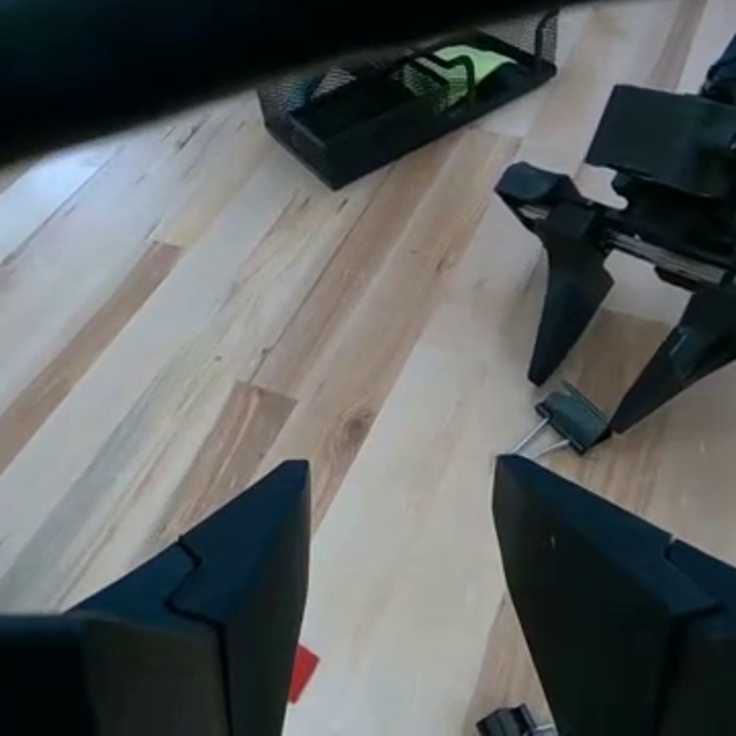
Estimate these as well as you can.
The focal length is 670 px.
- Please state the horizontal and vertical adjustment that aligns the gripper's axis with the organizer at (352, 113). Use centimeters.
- 0.7 cm to the left, 7.1 cm up.
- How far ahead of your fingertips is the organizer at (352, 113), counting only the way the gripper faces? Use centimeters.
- Approx. 42.9 cm.
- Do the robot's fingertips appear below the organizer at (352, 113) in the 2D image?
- Yep.
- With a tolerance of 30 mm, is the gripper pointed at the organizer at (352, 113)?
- Nope.
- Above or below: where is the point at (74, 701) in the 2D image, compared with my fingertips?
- Below.
